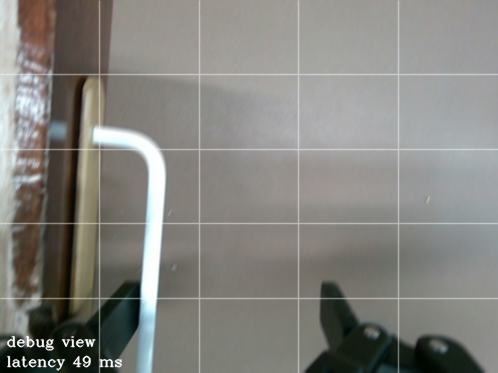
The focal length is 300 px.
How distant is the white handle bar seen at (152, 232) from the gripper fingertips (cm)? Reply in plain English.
I estimate 7 centimetres.

